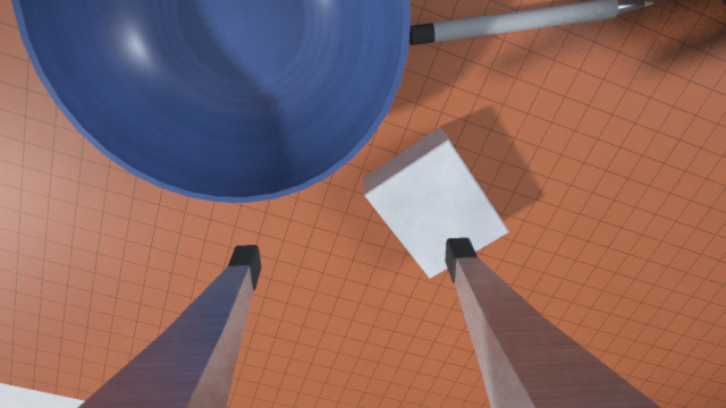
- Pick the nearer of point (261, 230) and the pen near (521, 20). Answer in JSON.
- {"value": "pen near (521, 20)"}
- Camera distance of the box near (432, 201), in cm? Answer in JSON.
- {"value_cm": 25.9}
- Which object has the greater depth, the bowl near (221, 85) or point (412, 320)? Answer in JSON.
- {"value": "point (412, 320)"}
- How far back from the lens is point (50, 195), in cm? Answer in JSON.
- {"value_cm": 27.8}
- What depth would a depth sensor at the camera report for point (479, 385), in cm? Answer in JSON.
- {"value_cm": 35.4}
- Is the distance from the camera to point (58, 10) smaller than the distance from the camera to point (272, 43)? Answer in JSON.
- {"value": true}
